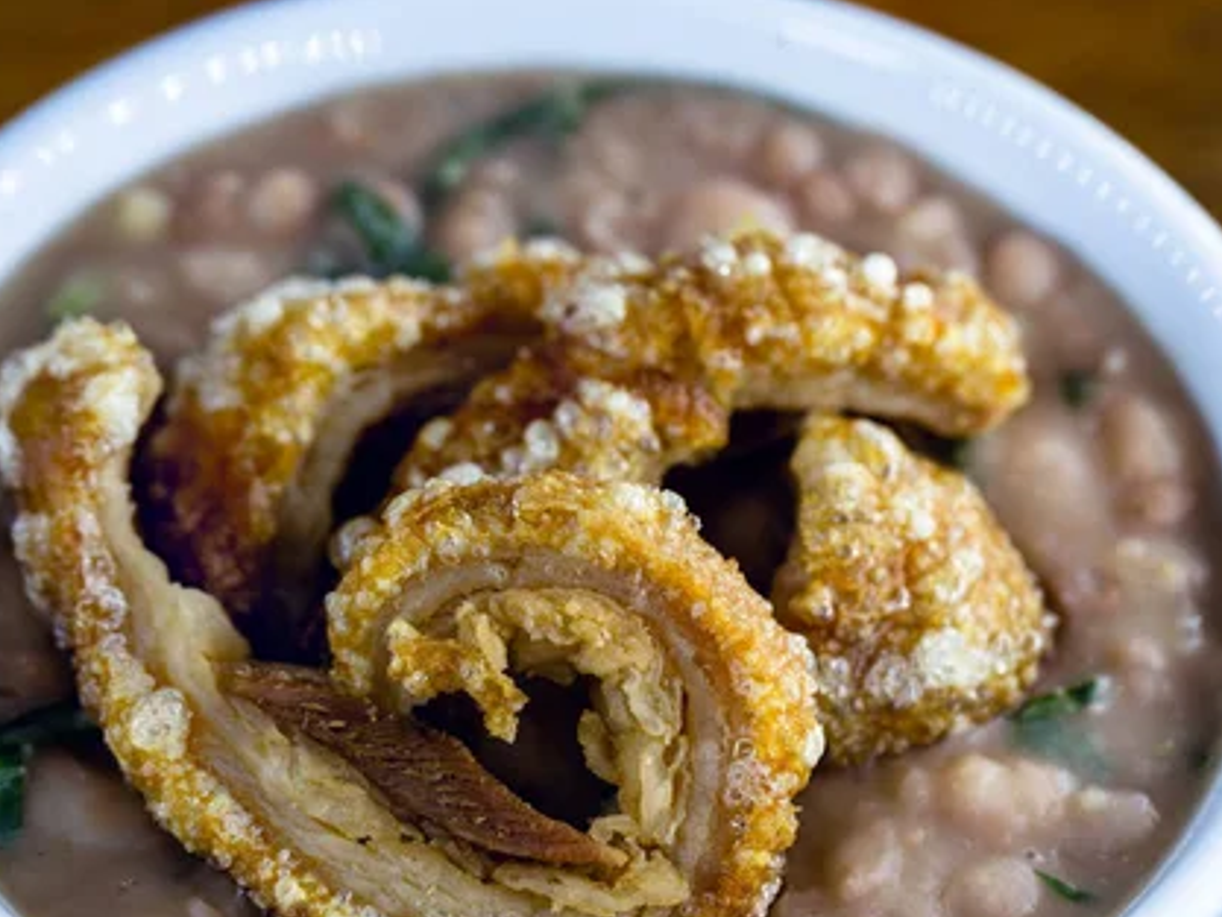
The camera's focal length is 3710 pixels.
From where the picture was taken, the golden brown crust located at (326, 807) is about 318 millimetres away.
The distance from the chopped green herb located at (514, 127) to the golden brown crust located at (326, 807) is 97 millimetres.
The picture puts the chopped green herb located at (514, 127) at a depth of 386 millimetres.
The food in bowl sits 346 millimetres from the camera.
